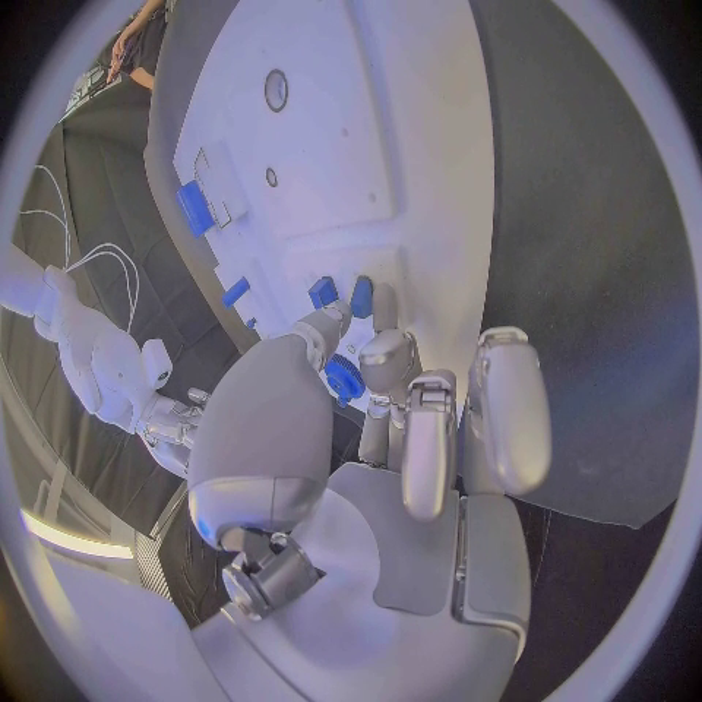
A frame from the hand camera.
depth check: pixel 221,201 beyond the spot @ 345,380? Yes or no? -> no
Depth estimate for pixel 247,291, please. -> 24.9 centimetres
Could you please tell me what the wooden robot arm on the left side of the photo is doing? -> The robot arm on the left isn't wooden; it has a smooth, white outer casing, and it is reaching towards the work area.
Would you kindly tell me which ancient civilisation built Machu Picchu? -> Machu Picchu was built by the Inca civilisation in the 15th century.
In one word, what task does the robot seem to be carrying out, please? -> Assembly
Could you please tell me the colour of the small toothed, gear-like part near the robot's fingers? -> Blue
between pixel 187,363 and pixel 378,204 which is further from camera -> pixel 187,363
